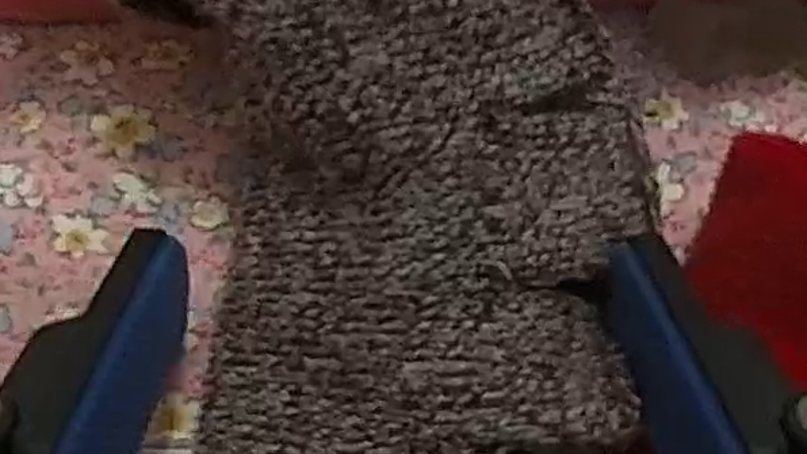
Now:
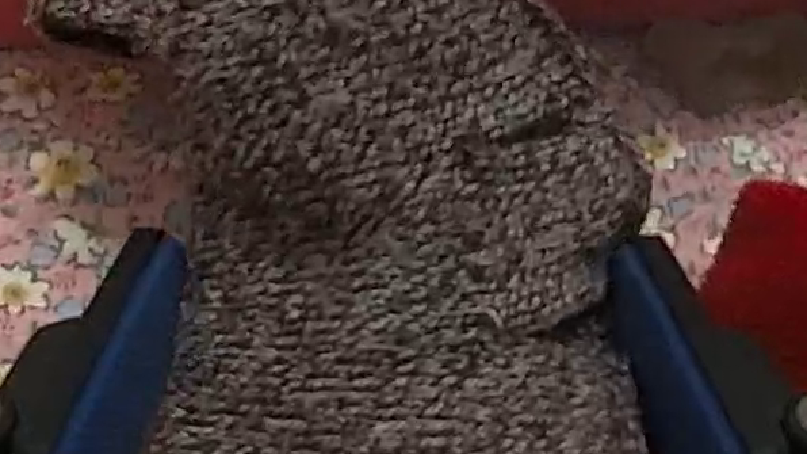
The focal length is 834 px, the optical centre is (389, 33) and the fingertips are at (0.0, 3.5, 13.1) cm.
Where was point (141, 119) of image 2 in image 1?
[193, 85]
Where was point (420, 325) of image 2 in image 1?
[440, 272]
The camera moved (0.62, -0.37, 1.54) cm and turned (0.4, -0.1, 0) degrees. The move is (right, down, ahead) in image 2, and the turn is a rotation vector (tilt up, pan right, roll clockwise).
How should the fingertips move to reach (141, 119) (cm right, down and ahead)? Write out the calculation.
Same point in image 1: (193, 85)
Lens distortion: too large to triangulate
Depth by eye: about 13.6 cm
Right of the camera: about -4.2 cm
Down from the camera: about 1.5 cm
Offset = (right, down, depth) - fingertips = (-4.2, 1.5, 13.6) - (0.0, 3.5, 13.1) = (-4.2, -2.0, 0.5) cm
If I closed now, would that point be between the fingertips? maybe
